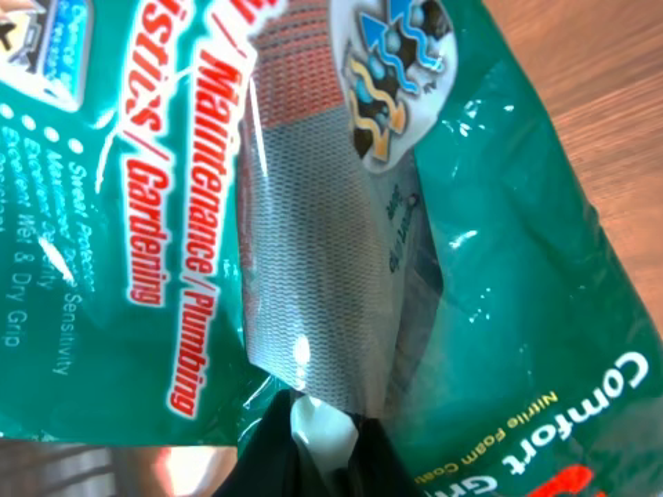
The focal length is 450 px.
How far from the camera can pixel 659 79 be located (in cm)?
25.1

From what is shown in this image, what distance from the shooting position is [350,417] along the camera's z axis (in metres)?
0.074

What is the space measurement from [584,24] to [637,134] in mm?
76

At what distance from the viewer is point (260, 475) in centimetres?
6.0

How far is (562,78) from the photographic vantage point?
0.281m

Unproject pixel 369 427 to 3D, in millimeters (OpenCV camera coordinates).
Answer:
(6, 29, 73)

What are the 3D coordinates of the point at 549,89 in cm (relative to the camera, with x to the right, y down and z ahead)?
(13.8, -10.2, 28.6)

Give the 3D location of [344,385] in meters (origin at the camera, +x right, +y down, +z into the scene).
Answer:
(0.002, 0.022, 0.073)

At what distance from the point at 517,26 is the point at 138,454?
0.617m

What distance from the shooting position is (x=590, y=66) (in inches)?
10.68

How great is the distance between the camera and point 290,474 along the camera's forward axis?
6.4 cm

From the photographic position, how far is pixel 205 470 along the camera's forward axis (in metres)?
0.466

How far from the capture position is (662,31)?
25.0 cm

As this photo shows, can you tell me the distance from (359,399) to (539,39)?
298 mm

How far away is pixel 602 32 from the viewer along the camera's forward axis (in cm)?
26.7
